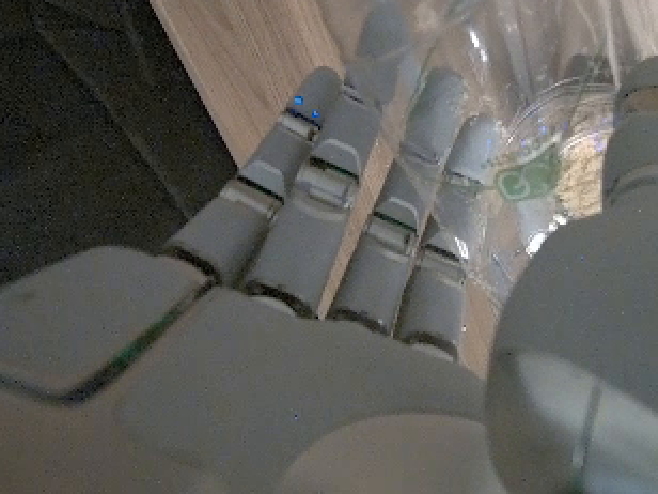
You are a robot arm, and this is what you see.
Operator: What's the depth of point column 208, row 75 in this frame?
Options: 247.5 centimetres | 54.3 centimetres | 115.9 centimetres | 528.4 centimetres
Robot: 54.3 centimetres
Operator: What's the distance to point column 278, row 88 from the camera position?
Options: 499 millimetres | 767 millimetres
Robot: 499 millimetres
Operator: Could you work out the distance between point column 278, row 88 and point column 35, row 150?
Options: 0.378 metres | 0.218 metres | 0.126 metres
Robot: 0.218 metres
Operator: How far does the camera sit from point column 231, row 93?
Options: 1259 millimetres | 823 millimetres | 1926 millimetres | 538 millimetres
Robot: 538 millimetres
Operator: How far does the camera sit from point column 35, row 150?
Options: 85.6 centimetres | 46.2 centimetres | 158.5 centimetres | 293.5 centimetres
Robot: 46.2 centimetres
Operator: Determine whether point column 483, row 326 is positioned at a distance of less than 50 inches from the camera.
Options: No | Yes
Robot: Yes
